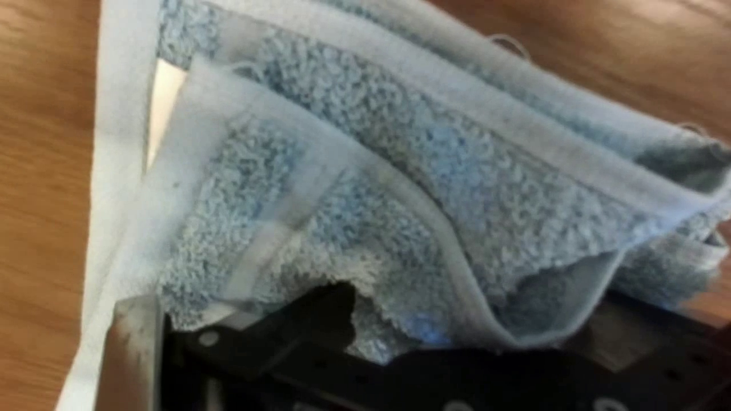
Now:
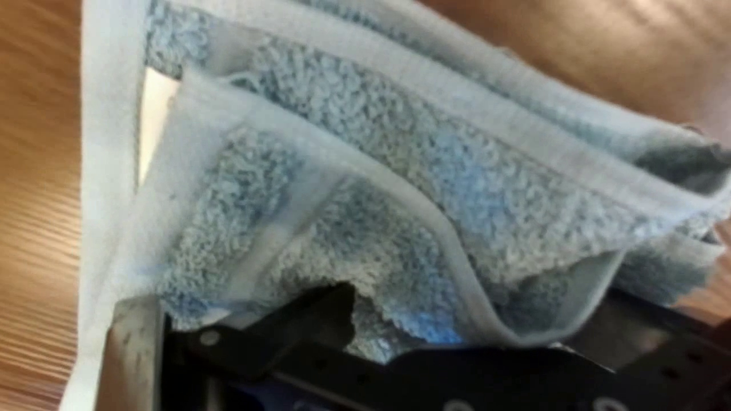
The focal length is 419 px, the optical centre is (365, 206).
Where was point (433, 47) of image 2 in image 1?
moved
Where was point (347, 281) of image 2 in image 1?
moved
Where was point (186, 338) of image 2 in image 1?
on the gripper
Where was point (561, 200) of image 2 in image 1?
moved
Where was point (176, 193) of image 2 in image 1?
moved
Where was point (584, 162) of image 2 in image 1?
moved
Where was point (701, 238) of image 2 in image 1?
moved
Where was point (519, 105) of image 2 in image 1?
moved
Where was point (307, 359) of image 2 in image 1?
on the gripper
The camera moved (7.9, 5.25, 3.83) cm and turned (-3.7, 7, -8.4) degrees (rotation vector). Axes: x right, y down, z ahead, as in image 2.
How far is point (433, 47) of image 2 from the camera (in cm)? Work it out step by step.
In image 1: it moved, so can't triangulate
Depth: about 9.9 cm
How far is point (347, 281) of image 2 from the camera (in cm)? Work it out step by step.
In image 1: it moved, so can't triangulate
Depth: about 12.2 cm
